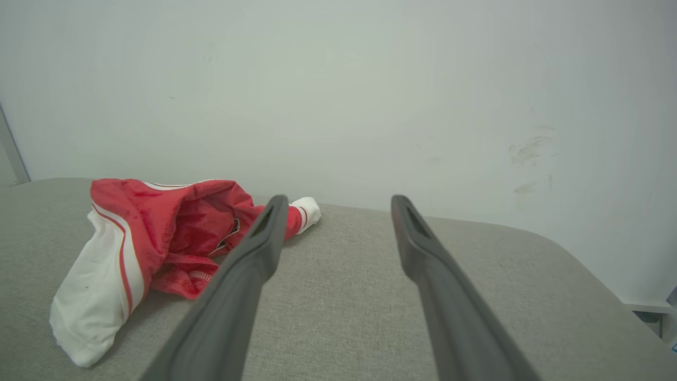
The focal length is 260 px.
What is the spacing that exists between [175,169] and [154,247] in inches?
21.07

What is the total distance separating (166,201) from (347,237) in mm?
233

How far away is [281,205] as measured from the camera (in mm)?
101

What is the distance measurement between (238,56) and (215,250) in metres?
0.45

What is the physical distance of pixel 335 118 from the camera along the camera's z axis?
58.5 centimetres

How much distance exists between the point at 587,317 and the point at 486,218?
1.196 feet

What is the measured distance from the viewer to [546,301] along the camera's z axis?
11.78 inches

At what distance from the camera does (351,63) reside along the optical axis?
1.762 feet

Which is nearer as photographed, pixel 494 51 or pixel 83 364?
pixel 83 364

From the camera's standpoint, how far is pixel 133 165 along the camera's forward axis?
70.2cm

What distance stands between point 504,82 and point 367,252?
0.46 metres

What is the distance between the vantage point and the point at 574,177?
0.57 m

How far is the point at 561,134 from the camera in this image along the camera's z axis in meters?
0.54

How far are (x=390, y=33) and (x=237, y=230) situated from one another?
1.533 feet

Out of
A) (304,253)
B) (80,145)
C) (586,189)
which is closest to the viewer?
(304,253)

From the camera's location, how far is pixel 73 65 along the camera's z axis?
615 millimetres

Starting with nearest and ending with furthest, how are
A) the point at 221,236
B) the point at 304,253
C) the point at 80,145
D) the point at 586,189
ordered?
1. the point at 221,236
2. the point at 304,253
3. the point at 586,189
4. the point at 80,145

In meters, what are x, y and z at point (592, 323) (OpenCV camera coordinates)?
(0.288, 0.153, 0.275)

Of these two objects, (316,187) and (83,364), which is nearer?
(83,364)

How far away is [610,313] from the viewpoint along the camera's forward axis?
0.29 metres

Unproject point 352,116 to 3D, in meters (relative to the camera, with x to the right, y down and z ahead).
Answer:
(0.034, -0.162, 0.578)

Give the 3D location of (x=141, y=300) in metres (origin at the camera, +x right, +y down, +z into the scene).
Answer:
(-0.182, 0.105, 0.232)

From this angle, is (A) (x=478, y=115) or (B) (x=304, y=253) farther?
(A) (x=478, y=115)
